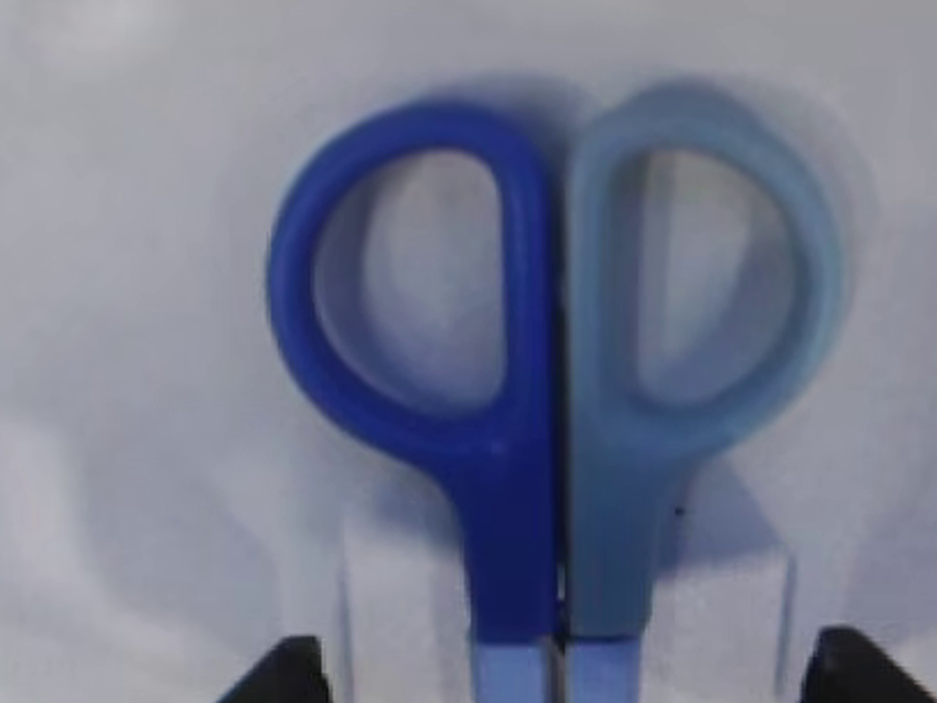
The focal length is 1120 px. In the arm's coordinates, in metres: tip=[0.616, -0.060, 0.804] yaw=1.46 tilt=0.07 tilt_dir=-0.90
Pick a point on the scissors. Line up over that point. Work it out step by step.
Scissors: at (561, 476)
Spot straight below the gripper: (559, 663)
Error right in the picture ≈ 0.001 m
Error up in the picture ≈ 0.022 m
Picture right, in the arm's axes = (cos(yaw), sin(yaw)) = (cos(1.46), sin(1.46)) = (0.111, 0.994)
Picture up, in the arm's axes = (-sin(yaw), cos(yaw)) = (-0.994, 0.111)
Move = error right * picture right + error up * picture up = 0.001 * (0.111, 0.994) + 0.022 * (-0.994, 0.111) = (-0.022, 0.003) m
New position = tip + move = (0.616, -0.060) + (-0.022, 0.003) = (0.594, -0.057) m
Distance to move = sqrt((-0.022)^2 + 0.003^2) = 0.022 m
Already lined up (within 0.02 m)? 0.022 >= 0.02, so no
